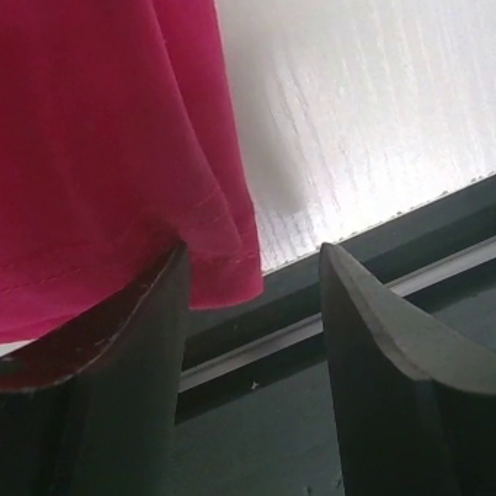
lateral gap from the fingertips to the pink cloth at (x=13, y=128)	Left 5 cm.
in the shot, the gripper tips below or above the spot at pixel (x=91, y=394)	Above.
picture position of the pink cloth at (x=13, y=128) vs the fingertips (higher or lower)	Higher.
